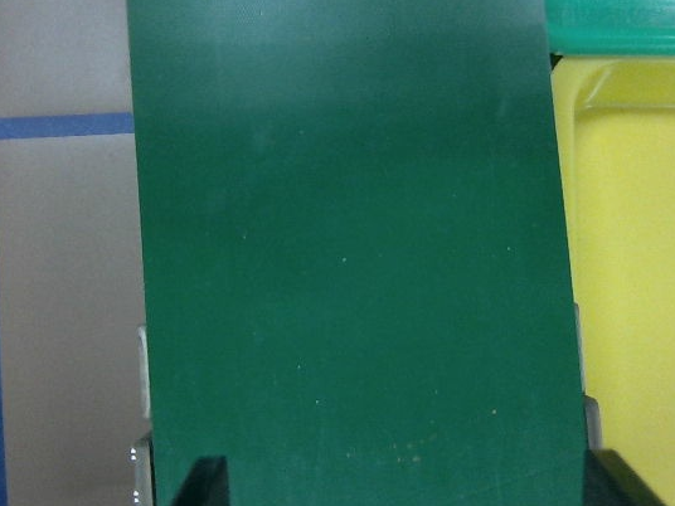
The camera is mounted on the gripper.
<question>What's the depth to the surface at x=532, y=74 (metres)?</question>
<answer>0.208 m from the camera.</answer>
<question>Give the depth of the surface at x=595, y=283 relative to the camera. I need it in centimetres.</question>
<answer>27.3 cm, roughly.</answer>
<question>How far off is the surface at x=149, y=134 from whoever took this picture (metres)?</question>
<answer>I'd estimate 0.203 m.</answer>
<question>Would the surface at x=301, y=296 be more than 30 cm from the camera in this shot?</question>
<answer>Nope</answer>
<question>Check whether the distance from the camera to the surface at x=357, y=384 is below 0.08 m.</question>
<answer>Nope</answer>
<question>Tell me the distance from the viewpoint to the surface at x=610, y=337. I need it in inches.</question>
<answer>Its depth is about 10.7 in.</answer>
